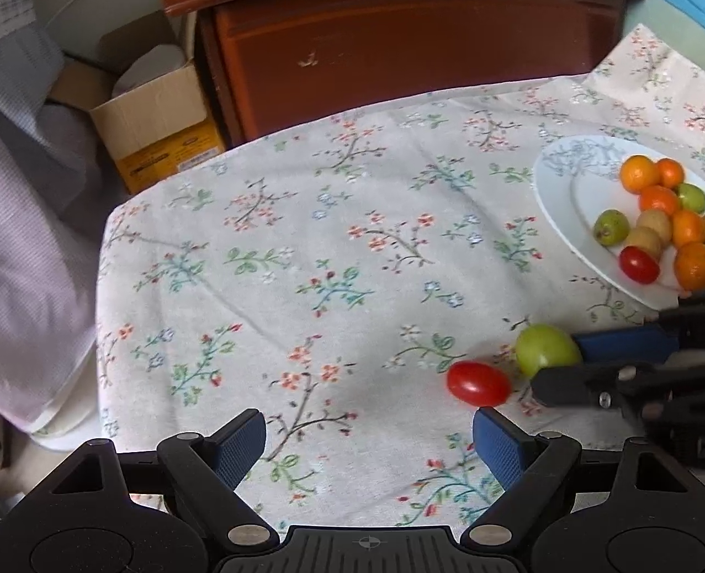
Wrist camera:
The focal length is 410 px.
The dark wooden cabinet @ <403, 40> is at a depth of 0.307 m.
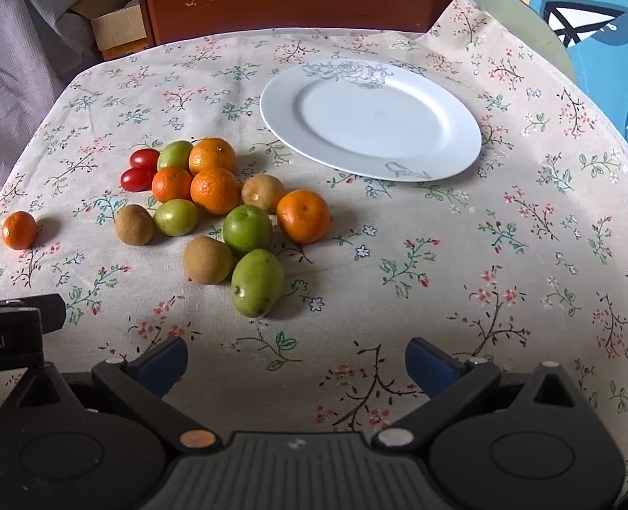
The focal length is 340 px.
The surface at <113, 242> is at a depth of 0.206 m.
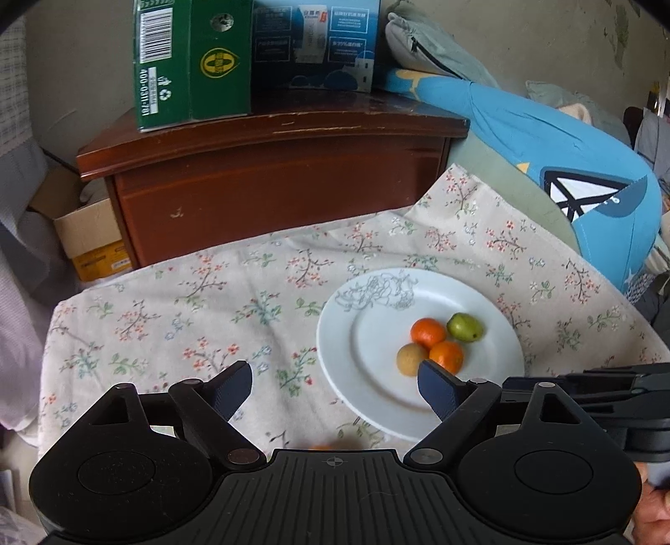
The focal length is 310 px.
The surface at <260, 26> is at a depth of 0.390 m.
